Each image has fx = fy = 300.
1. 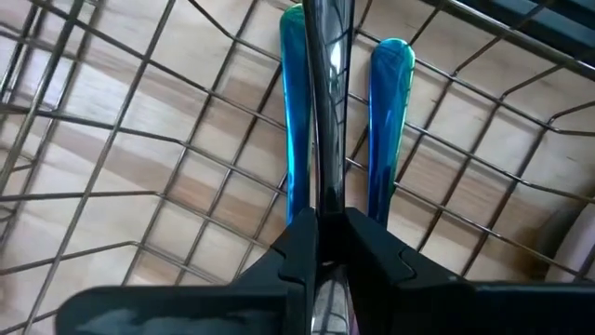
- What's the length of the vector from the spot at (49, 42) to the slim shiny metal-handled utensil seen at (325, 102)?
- 14.7 centimeters
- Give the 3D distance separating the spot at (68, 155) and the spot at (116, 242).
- 5.0 centimeters
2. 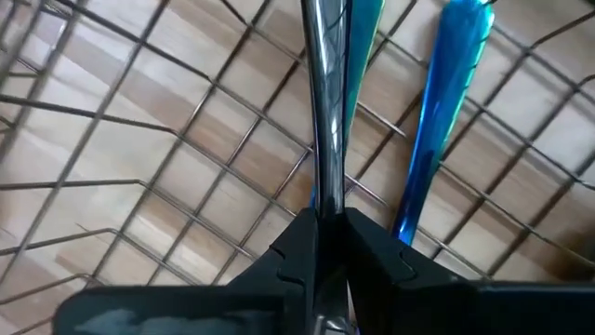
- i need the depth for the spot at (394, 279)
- 6.0 centimeters
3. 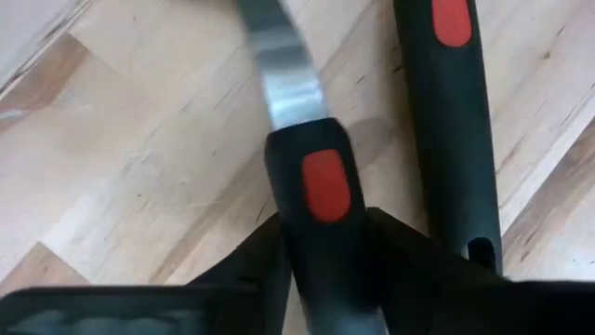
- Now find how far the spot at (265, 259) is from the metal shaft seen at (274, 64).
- 5.9 centimeters
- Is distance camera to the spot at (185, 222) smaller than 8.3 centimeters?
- no
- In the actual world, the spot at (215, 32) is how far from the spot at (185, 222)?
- 7.0 centimeters
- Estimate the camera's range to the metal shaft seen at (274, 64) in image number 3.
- 9.3 centimeters
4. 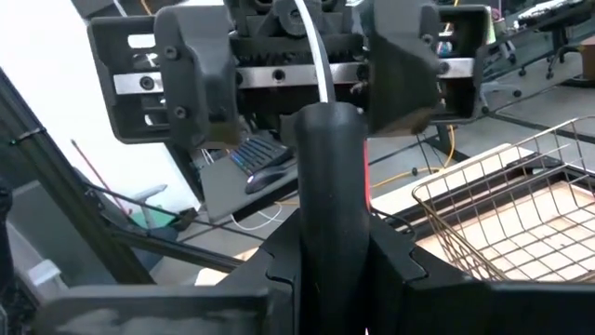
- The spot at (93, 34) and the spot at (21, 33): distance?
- 365.5 centimeters
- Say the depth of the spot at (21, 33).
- 264.9 centimeters
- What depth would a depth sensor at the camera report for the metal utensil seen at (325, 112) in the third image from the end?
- 9.4 centimeters
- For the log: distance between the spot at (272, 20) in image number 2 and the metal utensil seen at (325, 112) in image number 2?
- 5.9 centimeters
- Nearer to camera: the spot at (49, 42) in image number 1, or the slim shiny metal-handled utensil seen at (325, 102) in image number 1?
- the slim shiny metal-handled utensil seen at (325, 102) in image number 1
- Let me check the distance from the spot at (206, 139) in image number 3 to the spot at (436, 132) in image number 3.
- 7.8 centimeters
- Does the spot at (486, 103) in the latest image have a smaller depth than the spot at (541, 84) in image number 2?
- no
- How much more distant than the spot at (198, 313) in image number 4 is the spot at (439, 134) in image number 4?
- 247.3 centimeters
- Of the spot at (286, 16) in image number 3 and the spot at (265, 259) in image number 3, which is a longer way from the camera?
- the spot at (286, 16) in image number 3
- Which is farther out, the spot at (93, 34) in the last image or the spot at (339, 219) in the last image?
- the spot at (93, 34) in the last image
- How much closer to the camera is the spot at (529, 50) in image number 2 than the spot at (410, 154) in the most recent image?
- 260.7 centimeters
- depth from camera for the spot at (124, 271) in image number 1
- 15.4 centimeters
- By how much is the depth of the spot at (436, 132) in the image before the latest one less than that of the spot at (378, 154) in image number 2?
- 4.0 centimeters
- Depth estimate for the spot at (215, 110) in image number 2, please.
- 13.3 centimeters
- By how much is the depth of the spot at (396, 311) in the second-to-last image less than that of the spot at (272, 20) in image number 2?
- 5.0 centimeters
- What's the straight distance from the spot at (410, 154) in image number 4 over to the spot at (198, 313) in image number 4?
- 287.6 centimeters
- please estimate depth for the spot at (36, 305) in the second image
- 15.1 centimeters
